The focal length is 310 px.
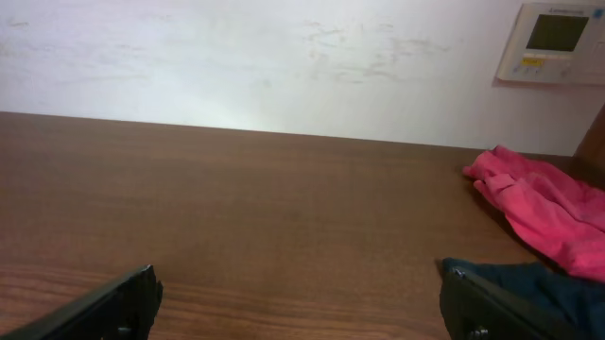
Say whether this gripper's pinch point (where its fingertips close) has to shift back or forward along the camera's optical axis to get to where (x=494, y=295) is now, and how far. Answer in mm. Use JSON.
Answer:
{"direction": "back", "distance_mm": 22}

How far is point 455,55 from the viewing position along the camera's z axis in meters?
0.546

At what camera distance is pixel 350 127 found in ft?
2.038

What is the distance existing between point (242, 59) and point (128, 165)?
10.62 inches

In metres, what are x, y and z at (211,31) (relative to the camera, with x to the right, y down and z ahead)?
(-0.157, -0.244, 0.541)

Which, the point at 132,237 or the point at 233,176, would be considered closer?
the point at 132,237

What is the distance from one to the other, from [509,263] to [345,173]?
248 mm

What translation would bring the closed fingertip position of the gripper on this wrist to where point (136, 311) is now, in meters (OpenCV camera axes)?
(-0.044, 0.004, -0.012)

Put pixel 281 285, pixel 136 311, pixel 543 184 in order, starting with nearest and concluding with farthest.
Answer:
pixel 136 311 → pixel 281 285 → pixel 543 184

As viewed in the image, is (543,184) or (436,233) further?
(543,184)

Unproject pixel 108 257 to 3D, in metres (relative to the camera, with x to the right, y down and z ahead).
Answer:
(-0.199, 0.091, 0.315)

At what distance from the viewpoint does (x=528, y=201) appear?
398 millimetres

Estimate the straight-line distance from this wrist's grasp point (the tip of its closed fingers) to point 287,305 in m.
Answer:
0.208

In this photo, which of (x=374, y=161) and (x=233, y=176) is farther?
(x=374, y=161)

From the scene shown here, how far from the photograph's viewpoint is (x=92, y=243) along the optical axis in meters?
0.331

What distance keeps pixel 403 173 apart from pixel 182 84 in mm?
440

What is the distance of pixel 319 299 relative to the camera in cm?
28.9

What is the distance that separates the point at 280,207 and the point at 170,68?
36.4 centimetres

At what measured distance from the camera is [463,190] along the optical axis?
0.480 meters

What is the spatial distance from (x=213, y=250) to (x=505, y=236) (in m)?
0.361

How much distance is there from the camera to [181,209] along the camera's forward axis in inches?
15.46

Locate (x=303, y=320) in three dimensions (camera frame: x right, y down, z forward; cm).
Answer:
(0.4, 13.4, 26.9)

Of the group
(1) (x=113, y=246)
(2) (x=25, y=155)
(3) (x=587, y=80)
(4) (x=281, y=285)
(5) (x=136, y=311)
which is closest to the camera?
(5) (x=136, y=311)

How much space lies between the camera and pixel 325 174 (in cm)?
49.4

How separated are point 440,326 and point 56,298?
344mm

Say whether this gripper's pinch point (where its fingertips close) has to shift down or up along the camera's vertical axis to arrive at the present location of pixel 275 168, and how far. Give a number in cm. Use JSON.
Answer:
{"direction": "up", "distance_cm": 3.6}

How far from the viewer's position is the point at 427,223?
401 millimetres
